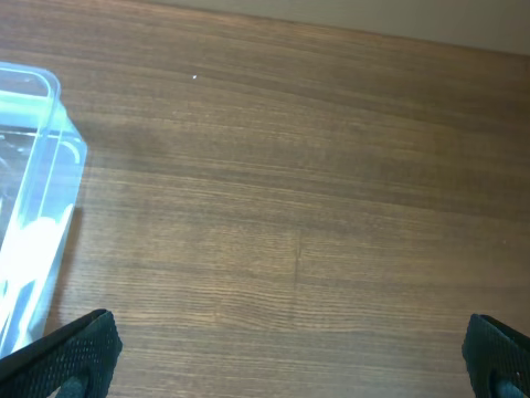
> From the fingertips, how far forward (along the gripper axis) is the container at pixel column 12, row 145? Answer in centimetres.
It's 27.8cm.
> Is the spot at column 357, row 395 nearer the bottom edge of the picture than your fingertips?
Yes.
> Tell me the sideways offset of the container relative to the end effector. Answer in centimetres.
28.5cm to the left, approximately.
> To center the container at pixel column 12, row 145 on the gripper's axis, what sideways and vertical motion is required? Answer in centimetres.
Shift 28.5cm to the left and 3.0cm down.
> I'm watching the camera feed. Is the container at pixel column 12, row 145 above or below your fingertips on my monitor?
The container at pixel column 12, row 145 appears above the fingertips in the 2D image.
